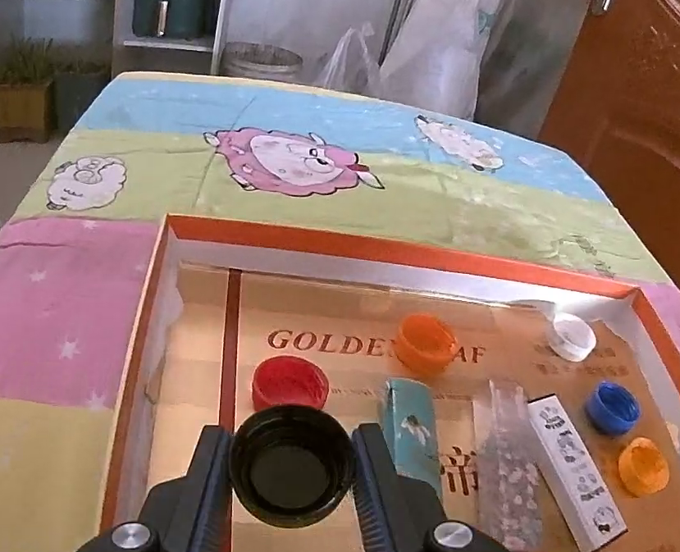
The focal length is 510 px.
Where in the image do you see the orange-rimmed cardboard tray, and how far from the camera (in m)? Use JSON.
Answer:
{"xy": [381, 248], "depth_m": 0.259}

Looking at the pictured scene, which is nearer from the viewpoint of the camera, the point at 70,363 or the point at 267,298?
the point at 70,363

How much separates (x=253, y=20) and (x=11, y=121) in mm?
960

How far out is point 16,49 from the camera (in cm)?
142.3

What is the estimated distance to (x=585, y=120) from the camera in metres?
0.876

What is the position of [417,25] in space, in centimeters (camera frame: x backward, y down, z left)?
(-137.3, -75.2, -24.3)

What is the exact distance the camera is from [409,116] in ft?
1.668

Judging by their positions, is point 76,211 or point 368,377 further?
point 76,211

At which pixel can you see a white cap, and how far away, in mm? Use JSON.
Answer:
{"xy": [571, 334], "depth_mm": 273}

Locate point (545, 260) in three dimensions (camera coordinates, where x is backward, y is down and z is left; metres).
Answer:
(-0.360, -0.013, -0.156)

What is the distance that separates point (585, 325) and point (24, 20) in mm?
1966

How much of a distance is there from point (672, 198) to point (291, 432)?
0.784 m

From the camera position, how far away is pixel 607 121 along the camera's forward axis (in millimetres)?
814

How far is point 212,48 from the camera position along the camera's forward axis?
143.5 centimetres

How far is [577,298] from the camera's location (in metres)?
0.295

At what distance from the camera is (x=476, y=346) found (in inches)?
10.19

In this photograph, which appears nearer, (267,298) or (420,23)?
(267,298)

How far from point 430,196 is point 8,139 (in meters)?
1.673

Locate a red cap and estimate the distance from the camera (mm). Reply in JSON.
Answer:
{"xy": [289, 380], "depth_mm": 199}

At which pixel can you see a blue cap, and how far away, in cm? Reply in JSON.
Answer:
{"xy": [611, 408], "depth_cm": 23.8}

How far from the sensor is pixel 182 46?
1.412m

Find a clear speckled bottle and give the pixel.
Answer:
(507, 474)

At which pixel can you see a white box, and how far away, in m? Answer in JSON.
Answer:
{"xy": [578, 474], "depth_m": 0.195}
